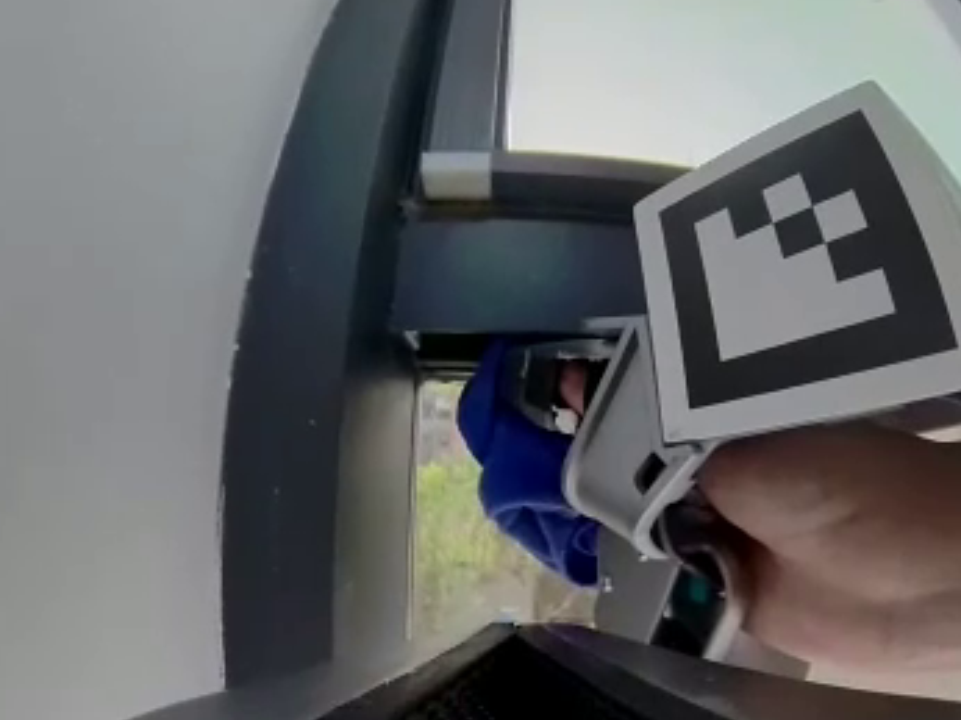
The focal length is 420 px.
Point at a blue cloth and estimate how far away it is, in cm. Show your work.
Location: (523, 460)
Edges: (484, 357), (561, 574)
Size in the image = √((561 - 484)² + (574 - 357)²) = 230 px
Real size ≈ 12.2 cm
Depth = focal length × real size / size in the image = 420 × 12.2 / 230 = 22.3 cm
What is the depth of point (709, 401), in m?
0.11
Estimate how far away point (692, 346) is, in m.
0.11
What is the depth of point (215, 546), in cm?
12.5
